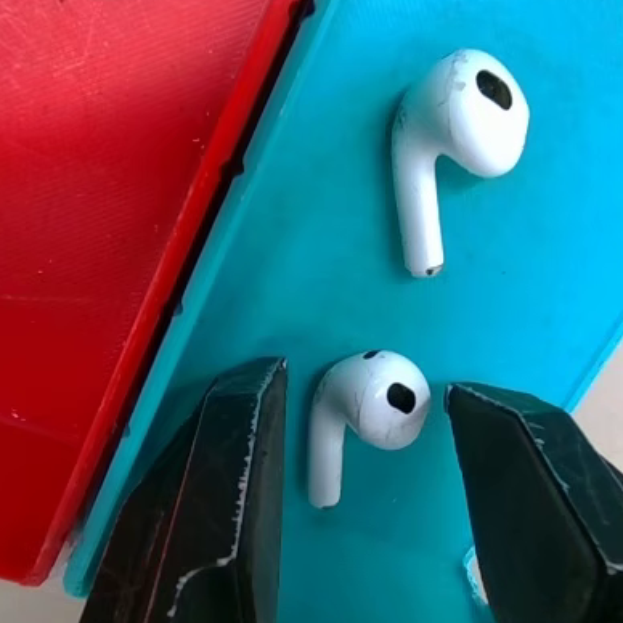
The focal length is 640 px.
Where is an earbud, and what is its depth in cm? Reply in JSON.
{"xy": [374, 392], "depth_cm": 9.4}
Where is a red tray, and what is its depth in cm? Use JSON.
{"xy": [32, 135], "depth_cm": 8.5}
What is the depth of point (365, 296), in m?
0.099
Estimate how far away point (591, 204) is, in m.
0.101
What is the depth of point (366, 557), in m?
0.110
